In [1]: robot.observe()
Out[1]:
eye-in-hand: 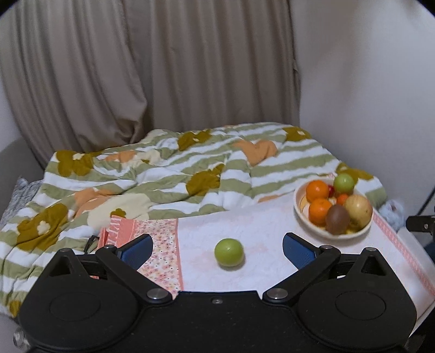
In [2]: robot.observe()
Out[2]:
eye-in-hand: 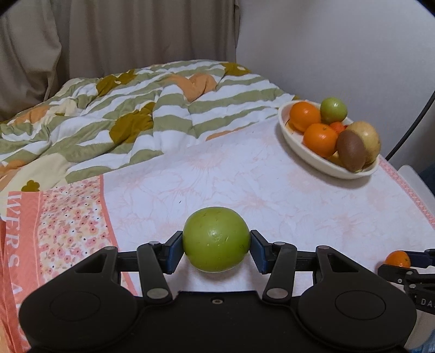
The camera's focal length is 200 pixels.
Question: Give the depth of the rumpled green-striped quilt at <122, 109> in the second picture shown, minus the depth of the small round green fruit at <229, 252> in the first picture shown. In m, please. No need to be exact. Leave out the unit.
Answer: 0.33

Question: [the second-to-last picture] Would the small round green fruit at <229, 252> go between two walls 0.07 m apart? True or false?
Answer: true

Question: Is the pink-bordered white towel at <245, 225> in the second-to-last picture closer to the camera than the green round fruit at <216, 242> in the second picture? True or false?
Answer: false

